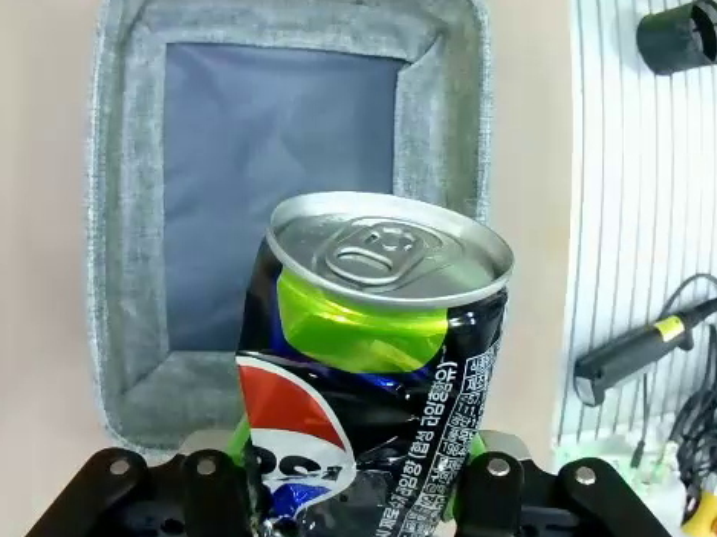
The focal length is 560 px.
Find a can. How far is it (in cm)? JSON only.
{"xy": [372, 331], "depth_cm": 9.5}
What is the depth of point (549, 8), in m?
0.35
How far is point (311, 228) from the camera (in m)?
0.12
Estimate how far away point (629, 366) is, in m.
0.42
